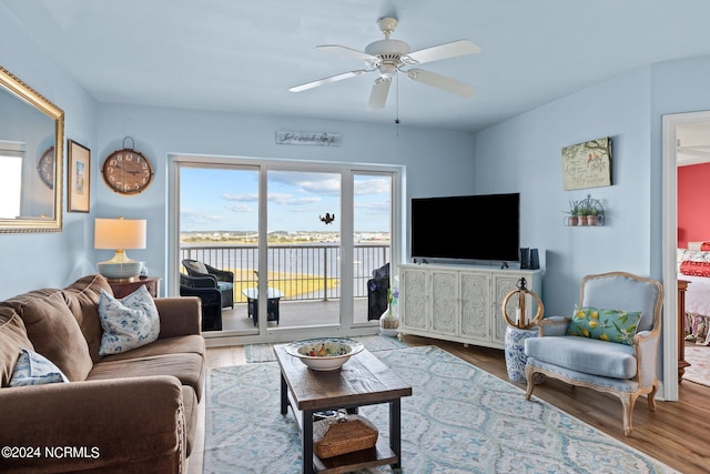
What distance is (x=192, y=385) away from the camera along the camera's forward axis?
226 centimetres

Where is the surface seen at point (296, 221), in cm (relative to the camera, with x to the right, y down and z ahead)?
(-66, -18, 482)

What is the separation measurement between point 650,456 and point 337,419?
5.52 ft

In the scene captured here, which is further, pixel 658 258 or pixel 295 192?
pixel 295 192

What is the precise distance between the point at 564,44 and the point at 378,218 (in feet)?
9.04

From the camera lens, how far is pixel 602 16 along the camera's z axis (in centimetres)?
244

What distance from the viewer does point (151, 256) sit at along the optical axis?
4.22 meters

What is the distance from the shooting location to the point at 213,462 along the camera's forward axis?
227cm

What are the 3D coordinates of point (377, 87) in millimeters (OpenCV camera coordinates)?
(140, -919, 2621)

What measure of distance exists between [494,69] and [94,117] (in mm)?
3545

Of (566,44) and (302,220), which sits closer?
(566,44)

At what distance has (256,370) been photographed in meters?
3.73

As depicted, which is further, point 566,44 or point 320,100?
point 320,100

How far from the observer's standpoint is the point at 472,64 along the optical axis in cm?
317

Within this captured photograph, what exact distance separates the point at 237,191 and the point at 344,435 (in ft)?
10.3

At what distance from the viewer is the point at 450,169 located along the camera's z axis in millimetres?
5254

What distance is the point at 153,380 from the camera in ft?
5.08

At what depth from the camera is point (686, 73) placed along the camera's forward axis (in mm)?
3041

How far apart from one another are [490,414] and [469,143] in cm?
348

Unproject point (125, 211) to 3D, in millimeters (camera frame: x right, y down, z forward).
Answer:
(-2210, -246, 4121)

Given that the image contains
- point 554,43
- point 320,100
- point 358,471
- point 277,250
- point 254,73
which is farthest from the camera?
point 277,250

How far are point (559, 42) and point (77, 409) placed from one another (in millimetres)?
3209

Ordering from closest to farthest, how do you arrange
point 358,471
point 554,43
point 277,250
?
point 358,471
point 554,43
point 277,250
